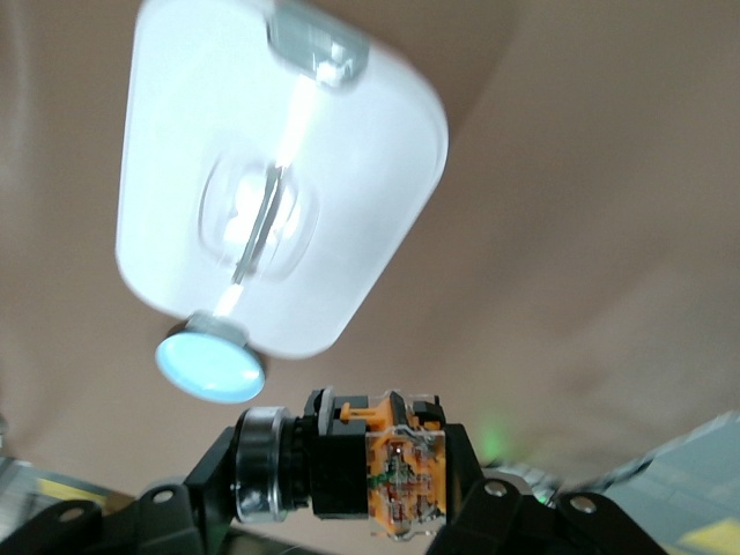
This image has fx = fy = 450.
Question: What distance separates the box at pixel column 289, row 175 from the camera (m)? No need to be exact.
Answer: Estimated at 0.36 m.

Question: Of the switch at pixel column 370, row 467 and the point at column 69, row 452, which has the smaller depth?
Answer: Closer: the switch at pixel column 370, row 467

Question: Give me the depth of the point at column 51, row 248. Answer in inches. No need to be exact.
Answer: It's 26 in away.

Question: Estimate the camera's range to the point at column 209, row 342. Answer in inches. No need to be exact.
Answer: 29 in or so.

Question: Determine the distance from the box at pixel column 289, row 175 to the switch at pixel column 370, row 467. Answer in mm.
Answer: 275 mm or so.

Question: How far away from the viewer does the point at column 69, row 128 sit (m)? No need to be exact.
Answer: About 0.53 m from the camera.

